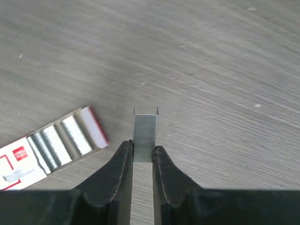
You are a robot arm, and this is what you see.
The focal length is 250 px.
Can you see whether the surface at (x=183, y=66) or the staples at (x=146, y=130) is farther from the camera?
surface at (x=183, y=66)

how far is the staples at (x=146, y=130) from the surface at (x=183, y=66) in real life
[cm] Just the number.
11

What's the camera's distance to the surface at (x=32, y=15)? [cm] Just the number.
21

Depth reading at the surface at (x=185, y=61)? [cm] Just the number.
23

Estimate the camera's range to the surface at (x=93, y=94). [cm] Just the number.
22

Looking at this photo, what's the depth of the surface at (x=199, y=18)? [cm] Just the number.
23

